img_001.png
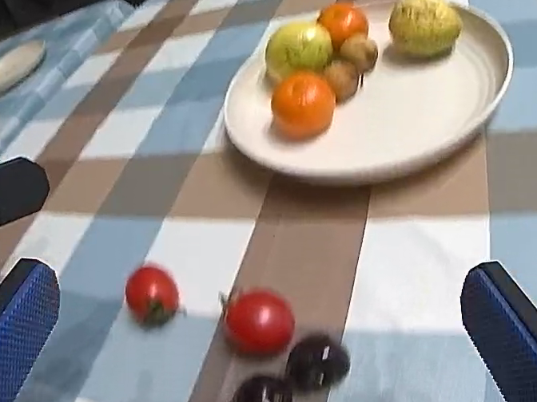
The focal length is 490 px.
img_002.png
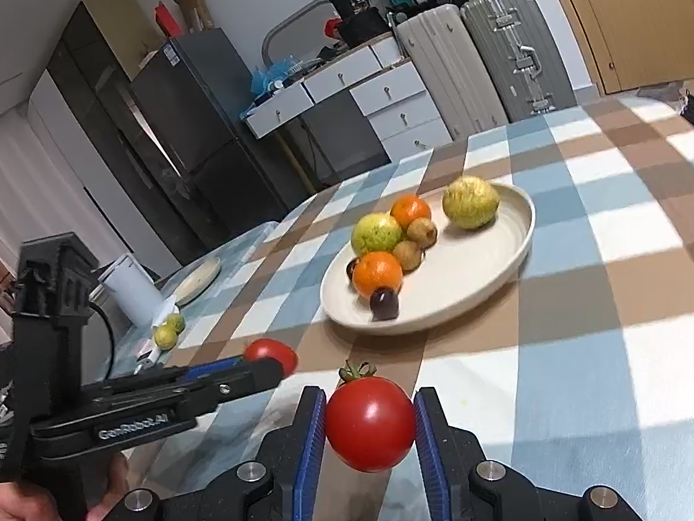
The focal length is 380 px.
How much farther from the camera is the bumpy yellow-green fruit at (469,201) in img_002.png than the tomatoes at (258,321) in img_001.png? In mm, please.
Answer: 125 millimeters
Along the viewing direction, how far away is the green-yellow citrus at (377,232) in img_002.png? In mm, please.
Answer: 390 millimeters
